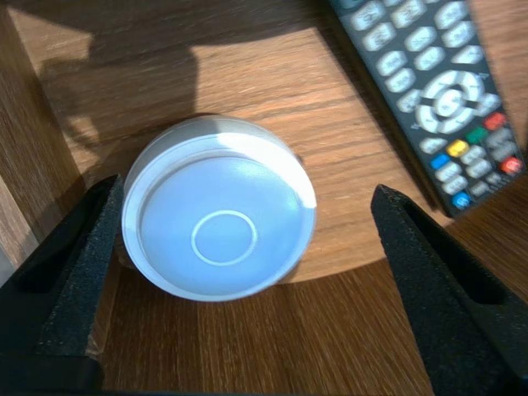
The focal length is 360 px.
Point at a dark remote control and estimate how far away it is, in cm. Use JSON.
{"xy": [414, 39], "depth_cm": 15.2}
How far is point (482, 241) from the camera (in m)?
0.20
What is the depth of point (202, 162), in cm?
12.6
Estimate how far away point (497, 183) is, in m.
0.19
